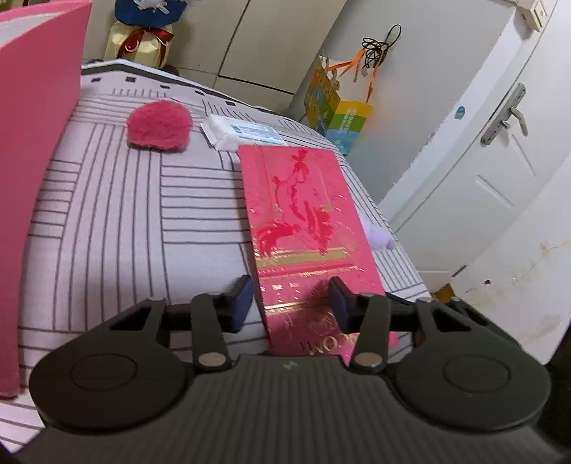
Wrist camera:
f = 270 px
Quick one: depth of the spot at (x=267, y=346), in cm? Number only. 14.3
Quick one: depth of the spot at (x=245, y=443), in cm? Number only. 3.4
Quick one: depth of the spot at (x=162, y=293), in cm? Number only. 13.5
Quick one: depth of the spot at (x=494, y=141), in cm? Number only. 56.3
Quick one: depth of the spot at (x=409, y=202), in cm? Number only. 67.6
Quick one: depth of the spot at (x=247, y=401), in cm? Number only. 4.4
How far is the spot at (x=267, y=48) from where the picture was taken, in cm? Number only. 82.8
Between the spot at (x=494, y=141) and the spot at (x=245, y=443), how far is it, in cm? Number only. 83.7
